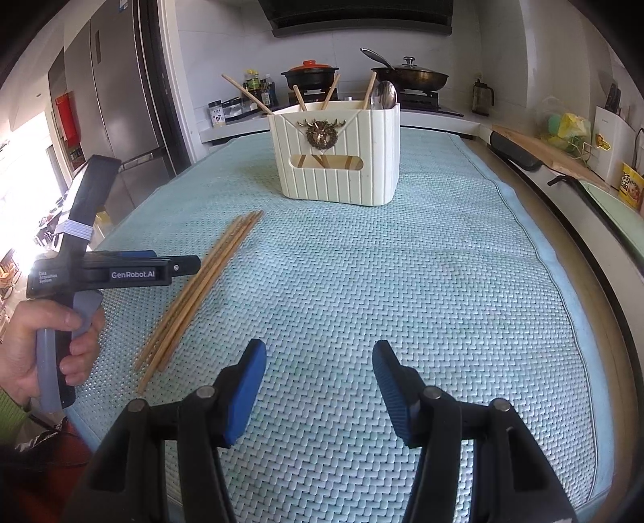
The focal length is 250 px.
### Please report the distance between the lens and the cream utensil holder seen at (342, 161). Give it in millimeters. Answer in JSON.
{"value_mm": 269}

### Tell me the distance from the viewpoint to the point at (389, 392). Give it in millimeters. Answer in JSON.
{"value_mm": 82}

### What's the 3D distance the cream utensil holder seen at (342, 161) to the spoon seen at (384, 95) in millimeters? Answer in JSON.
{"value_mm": 134}

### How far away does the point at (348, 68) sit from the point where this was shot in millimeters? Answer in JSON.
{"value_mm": 919}

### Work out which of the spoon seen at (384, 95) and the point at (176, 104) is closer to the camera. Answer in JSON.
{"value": "spoon seen at (384, 95)"}

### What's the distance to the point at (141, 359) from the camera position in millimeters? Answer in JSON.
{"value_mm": 167}

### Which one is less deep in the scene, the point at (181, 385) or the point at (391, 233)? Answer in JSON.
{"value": "point at (181, 385)"}

